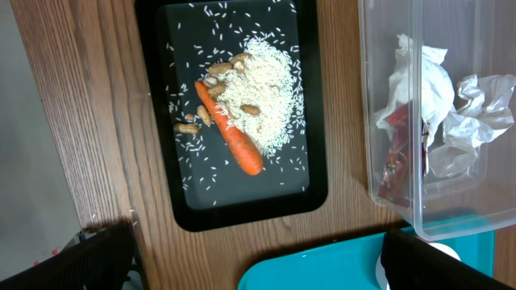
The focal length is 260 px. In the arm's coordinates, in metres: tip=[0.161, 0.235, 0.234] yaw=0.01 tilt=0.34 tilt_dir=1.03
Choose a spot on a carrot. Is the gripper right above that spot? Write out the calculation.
Carrot: pixel (246, 154)
Going straight down, the gripper lands at: (223, 142)
Error right in the picture ≈ 0.026 m
Error up in the picture ≈ -0.012 m
Picture right, in the arm's axes = (cos(yaw), sin(yaw)) = (cos(0.01), sin(0.01)) = (1.000, 0.010)
Picture up, in the arm's axes = (-sin(yaw), cos(yaw)) = (-0.010, 1.000)
Move = error right × picture right + error up × picture up = 0.026 × (1.000, 0.010) + (-0.012) × (-0.010, 1.000) = (0.026, -0.012) m
New position = tip + move = (0.161, 0.235) + (0.026, -0.012) = (0.187, 0.223) m
Distance to move = √(0.026² + (-0.012)²) = 0.029 m
Lined up (within 0.02 m)? 0.029 ≥ 0.02, so no
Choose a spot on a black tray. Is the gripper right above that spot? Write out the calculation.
Black tray: pixel (244, 198)
Going straight down, the gripper lands at: (223, 142)
Error right in the picture ≈ 0.027 m
Error up in the picture ≈ -0.076 m
Picture right, in the arm's axes = (cos(yaw), sin(yaw)) = (cos(0.01), sin(0.01)) = (1.000, 0.010)
Picture up, in the arm's axes = (-sin(yaw), cos(yaw)) = (-0.010, 1.000)
Move = error right × picture right + error up × picture up = 0.027 × (1.000, 0.010) + (-0.076) × (-0.010, 1.000) = (0.028, -0.076) m
New position = tip + move = (0.161, 0.235) + (0.028, -0.076) = (0.189, 0.159) m
Distance to move = √(0.028² + (-0.076)²) = 0.081 m
Lined up (within 0.02 m)? 0.081 ≥ 0.02, so no
